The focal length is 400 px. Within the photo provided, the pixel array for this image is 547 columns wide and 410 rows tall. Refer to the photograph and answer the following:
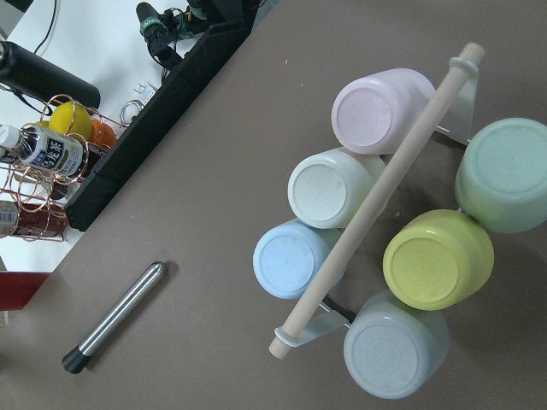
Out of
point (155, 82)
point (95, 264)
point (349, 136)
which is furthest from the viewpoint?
point (155, 82)

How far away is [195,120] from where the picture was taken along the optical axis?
22.42 inches

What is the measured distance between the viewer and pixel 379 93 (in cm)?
29.1

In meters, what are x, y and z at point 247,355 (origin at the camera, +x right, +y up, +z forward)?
(-0.032, -0.179, 0.478)

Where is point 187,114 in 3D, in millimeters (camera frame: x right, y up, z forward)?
(-125, 136, 577)

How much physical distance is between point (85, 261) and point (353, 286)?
1.354 ft

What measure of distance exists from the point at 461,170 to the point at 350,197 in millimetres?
79

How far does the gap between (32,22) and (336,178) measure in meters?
1.009

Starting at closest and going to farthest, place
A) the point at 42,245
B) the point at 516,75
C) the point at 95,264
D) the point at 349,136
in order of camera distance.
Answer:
1. the point at 349,136
2. the point at 516,75
3. the point at 95,264
4. the point at 42,245

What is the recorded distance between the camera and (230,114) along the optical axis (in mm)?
546

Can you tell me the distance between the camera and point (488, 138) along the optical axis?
0.261 m

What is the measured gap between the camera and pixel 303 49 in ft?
1.691

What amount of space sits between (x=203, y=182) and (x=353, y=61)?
24.8 centimetres

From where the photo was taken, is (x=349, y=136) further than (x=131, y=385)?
No

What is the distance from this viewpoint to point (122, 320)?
55.6 cm

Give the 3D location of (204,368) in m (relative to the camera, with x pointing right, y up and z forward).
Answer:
(-0.087, -0.202, 0.498)

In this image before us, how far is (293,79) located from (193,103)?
154 millimetres

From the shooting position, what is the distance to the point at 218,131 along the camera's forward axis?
549 millimetres

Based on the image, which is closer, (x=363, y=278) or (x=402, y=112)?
(x=402, y=112)

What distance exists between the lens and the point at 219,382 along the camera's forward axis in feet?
1.598

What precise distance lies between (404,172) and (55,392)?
1.992 feet

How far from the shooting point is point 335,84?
489 millimetres

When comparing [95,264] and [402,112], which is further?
[95,264]
